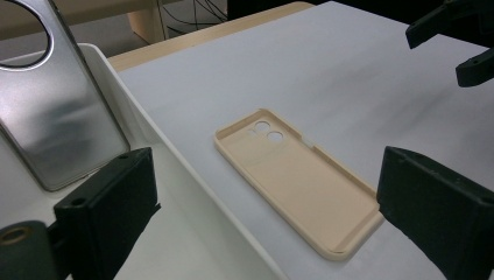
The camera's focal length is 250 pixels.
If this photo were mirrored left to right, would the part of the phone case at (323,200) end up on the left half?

yes

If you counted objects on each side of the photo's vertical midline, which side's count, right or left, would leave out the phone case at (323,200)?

left

